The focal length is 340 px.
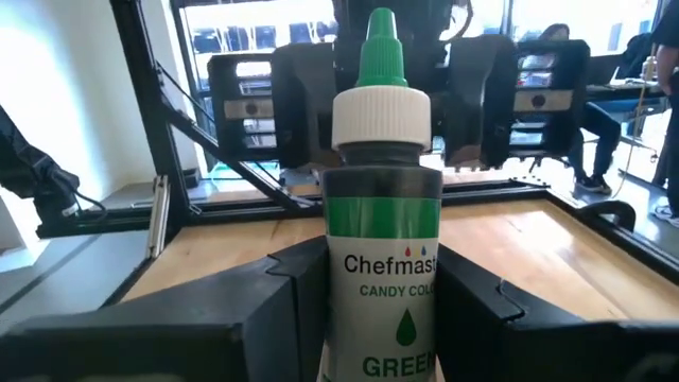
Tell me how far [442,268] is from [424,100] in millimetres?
45

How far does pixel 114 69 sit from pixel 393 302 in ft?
12.922

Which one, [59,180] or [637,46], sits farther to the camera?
[637,46]

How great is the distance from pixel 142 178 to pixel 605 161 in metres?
4.229

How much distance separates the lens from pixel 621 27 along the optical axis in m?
3.056

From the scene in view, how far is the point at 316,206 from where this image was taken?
68.2cm

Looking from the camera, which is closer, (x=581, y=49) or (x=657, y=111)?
(x=581, y=49)

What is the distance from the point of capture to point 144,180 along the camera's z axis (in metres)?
3.531

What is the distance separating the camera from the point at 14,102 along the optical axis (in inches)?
95.03

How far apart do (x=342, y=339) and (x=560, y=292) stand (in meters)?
0.447

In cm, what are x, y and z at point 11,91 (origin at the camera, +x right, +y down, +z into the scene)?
(-235.3, -69.6, 239.7)

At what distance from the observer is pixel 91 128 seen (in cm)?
311.7

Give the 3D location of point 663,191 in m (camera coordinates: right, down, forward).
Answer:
(2.481, 0.004, 2.664)

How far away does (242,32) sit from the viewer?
3213mm

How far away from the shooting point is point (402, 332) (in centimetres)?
8.4

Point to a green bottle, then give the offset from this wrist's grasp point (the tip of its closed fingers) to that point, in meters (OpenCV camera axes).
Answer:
(381, 224), offset (-0.002, -0.010, -0.025)

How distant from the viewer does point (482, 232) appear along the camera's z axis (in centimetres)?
58.0

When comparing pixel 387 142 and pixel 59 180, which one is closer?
pixel 387 142
